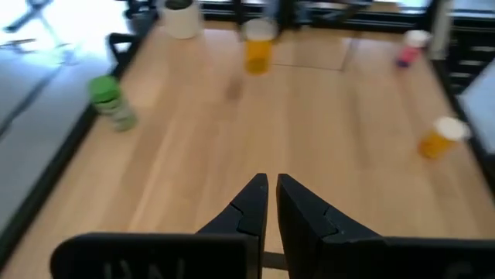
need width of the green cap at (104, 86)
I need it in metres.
About 0.044 metres, judging by the image.

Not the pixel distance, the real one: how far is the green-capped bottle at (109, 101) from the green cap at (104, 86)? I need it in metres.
Straight line: 0.025 metres.

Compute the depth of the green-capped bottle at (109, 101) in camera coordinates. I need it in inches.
That's 16.4 inches.

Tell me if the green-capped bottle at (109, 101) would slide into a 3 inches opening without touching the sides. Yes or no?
yes

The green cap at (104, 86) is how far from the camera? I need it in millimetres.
Looks like 409 millimetres.

